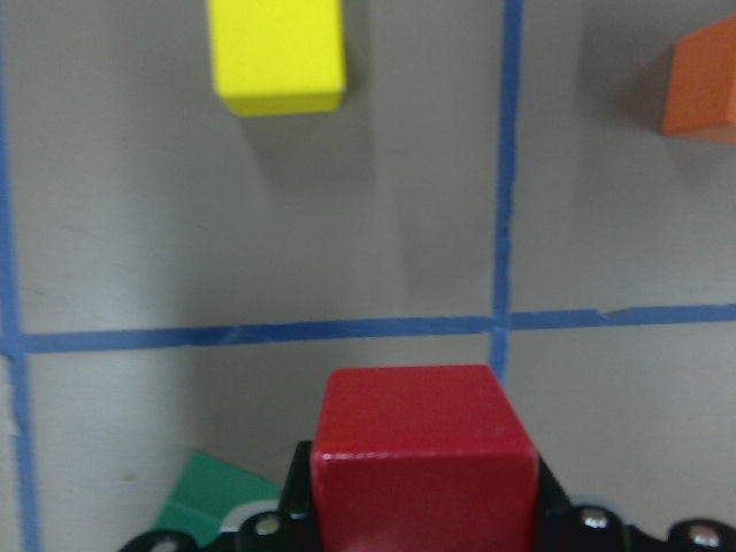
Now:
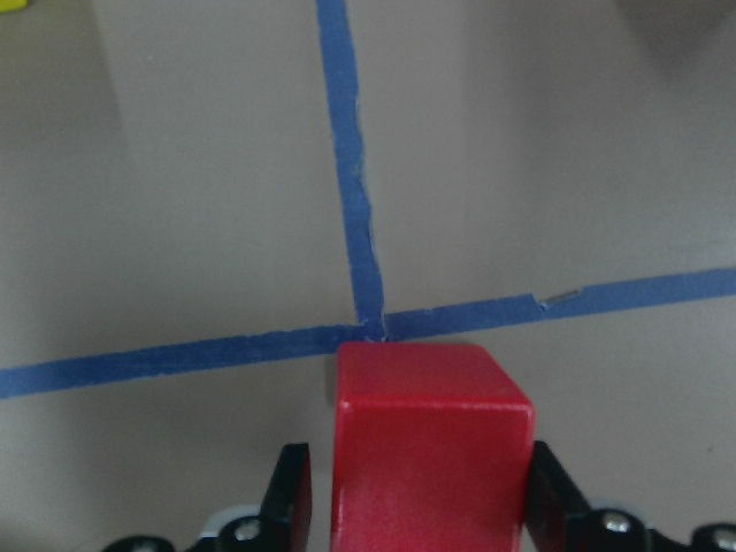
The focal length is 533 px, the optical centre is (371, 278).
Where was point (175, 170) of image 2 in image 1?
[399, 212]
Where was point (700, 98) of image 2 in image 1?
[704, 203]
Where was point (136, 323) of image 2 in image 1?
[359, 303]
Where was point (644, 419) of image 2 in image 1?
[655, 395]
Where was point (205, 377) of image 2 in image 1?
[394, 341]
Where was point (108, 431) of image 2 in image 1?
[328, 371]
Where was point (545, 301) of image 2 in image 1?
[604, 314]
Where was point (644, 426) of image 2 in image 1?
[654, 399]
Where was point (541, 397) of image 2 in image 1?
[595, 374]
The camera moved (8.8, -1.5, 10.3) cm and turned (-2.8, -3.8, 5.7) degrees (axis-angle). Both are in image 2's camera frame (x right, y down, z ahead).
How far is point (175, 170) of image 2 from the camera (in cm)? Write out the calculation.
Match in image 1: (399, 212)
Lens distortion: small
Corrected for the turn = (399, 212) rotated by (2.8, 3.8, -5.7) degrees = (427, 181)
Shift in x = 427 − 175 = 252 px
Pixels from centre = 427 − 371 = 56 px
Depth = (focal length × move right − pixels from centre × move ahead) / shift = (533 × 8.8 − 56 × 10.3) / 252 = (4690.4 − 576.8) / 252 = 4113.6 / 252 = 16.3 cm
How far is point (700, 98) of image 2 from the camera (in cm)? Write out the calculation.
Match in image 1: (704, 203)
Lens distortion: small
Corrected for the turn = (704, 203) rotated by (2.8, 3.8, -5.7) degrees = (748, 136)
Shift in x = 748 − 700 = 48 px
Pixels from centre = 748 − 371 = 377 px
Depth = (focal length × move right − pixels from centre × move ahead) / shift = (533 × 8.8 − 377 × 10.3) / 48 = (4690.4 − 3883.1) / 48 = 807.3 / 48 = 16.8 cm
